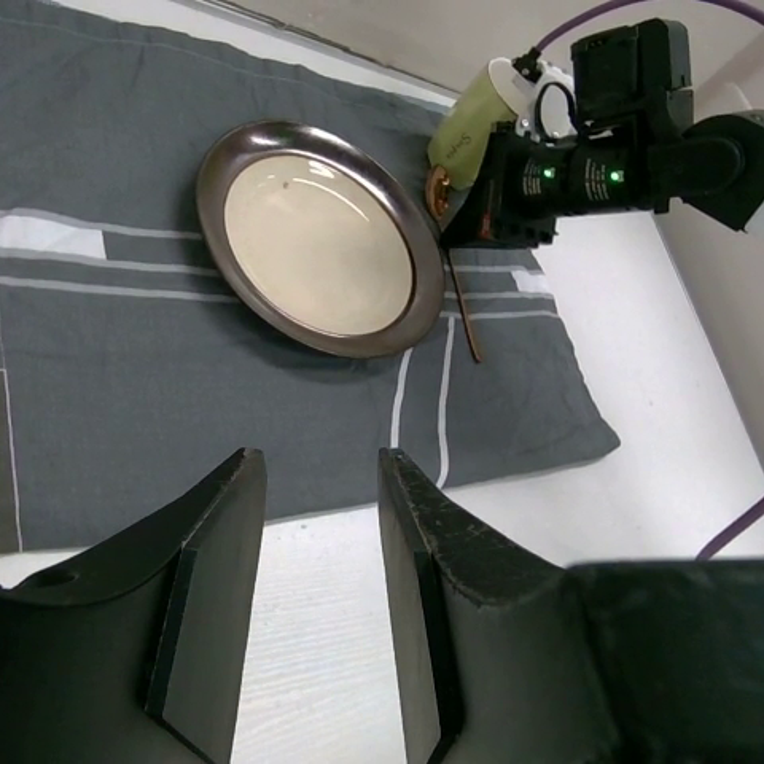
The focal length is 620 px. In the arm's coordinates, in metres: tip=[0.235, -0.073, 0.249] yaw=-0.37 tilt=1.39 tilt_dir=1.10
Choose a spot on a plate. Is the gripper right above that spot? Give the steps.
Plate: pixel (317, 237)
Spot straight below the gripper: (115, 601)
Error right in the picture ~ 0.114 m
Error up in the picture ~ 0.293 m
Picture right, in the arm's axes = (cos(yaw), sin(yaw)) = (cos(-0.37), sin(-0.37)) = (0.932, -0.362)
Picture up, in the arm's axes = (-sin(yaw), cos(yaw)) = (0.362, 0.932)
Move = error right * picture right + error up * picture up = 0.114 * (0.932, -0.362) + 0.293 * (0.362, 0.932) = (0.212, 0.232) m
Goal = tip + move = (0.235, -0.073) + (0.212, 0.232) = (0.447, 0.159) m
Length of the move = sqrt(0.212**2 + 0.232**2) = 0.314 m
Lined up (within 0.02 m)? 0.314 >= 0.02, so no
